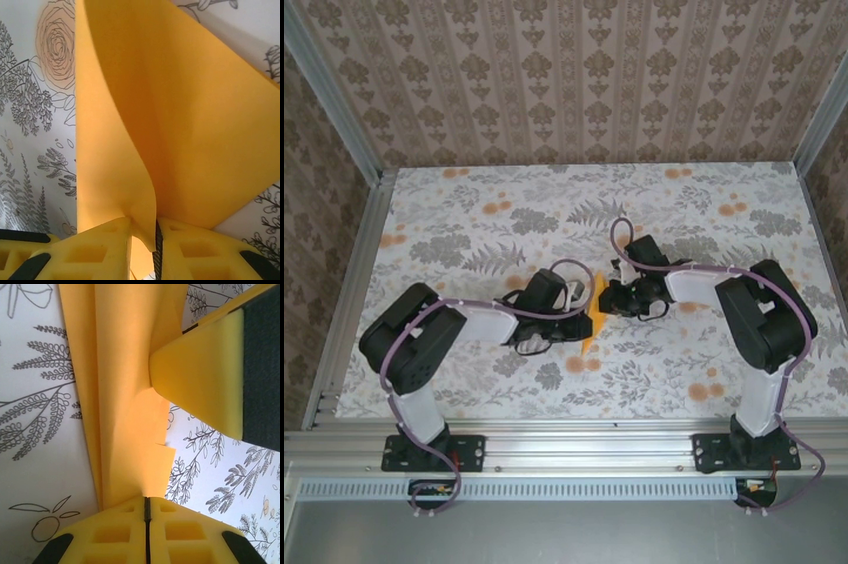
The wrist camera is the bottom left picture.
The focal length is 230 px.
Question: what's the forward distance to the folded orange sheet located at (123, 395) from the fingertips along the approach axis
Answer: 7 mm

